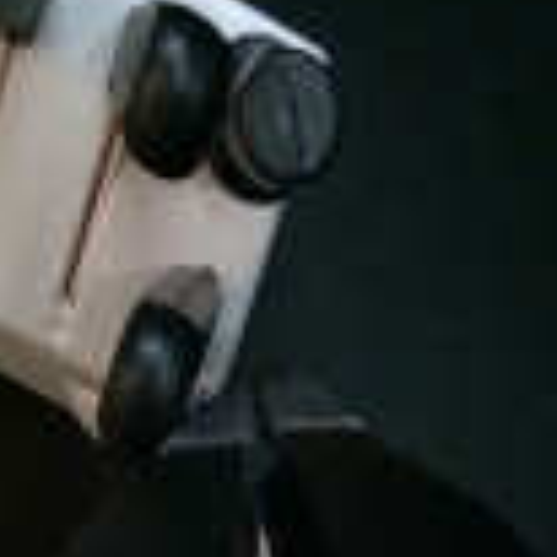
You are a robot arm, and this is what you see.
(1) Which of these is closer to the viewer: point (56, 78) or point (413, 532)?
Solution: The closer one is point (413, 532).
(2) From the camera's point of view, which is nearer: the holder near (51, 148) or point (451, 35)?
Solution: Looks like the holder near (51, 148).
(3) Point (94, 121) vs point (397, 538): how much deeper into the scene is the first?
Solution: 73 mm, approximately.
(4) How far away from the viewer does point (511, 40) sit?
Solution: Roughly 364 mm.
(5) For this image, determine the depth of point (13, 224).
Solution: Somewhere near 161 mm.
